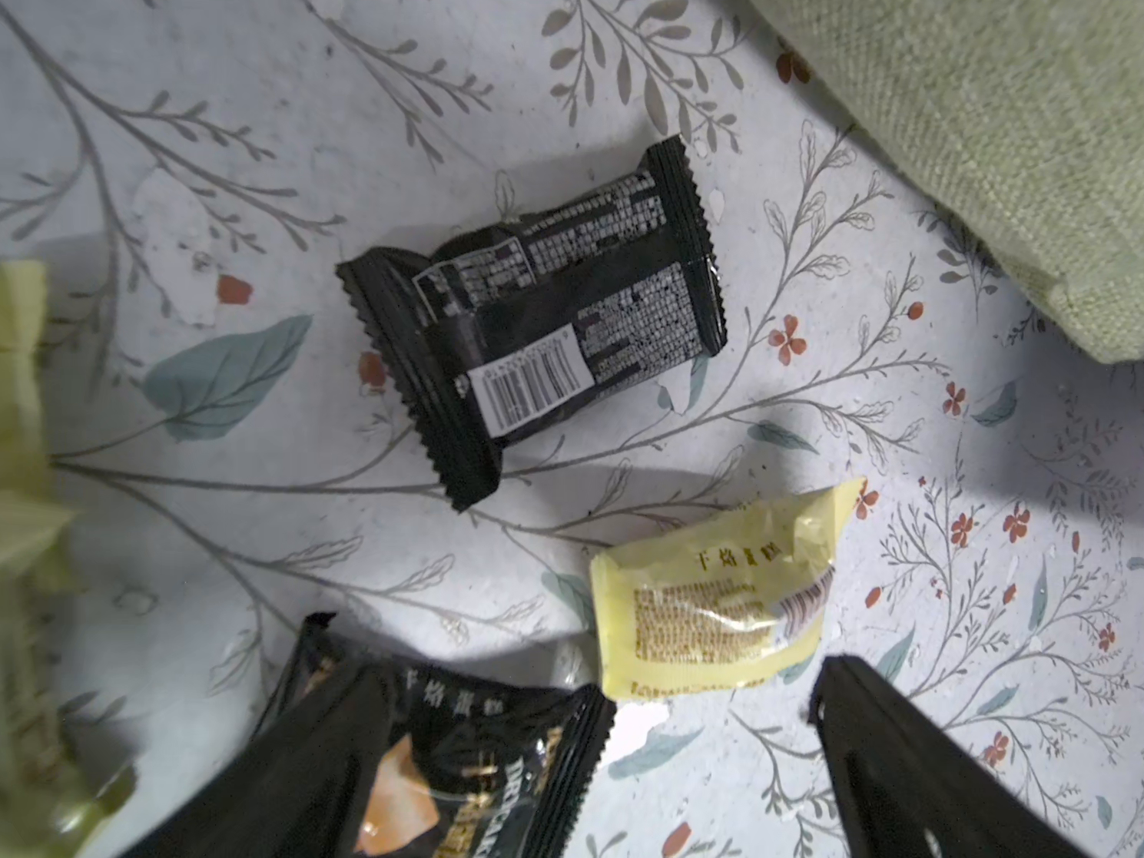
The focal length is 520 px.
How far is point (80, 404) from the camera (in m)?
0.095
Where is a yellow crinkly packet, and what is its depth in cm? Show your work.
Pixel: (720, 600)
Edges: (598, 629), (834, 575)
Size in the image = sqrt((834 - 598)^2 + (629 - 575)^2) = 242 px
True size: about 6.2 cm
Distance = focal length * true size / size in the image = 520 * 6.2 / 242 = 13.3 cm
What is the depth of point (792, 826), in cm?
18.0
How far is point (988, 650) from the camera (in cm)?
21.8
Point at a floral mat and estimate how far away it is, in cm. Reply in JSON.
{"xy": [233, 177], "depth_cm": 10.1}
